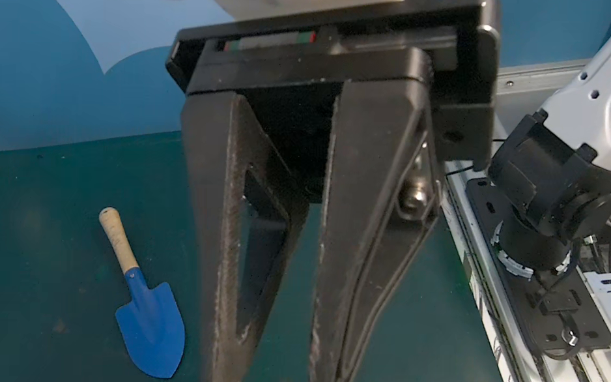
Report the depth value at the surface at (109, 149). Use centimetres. Approximately 62.9 cm
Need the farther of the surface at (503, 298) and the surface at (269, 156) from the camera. The surface at (503, 298)
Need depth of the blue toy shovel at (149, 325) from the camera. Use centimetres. Approximately 43.3 cm
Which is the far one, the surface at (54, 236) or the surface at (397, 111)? The surface at (54, 236)
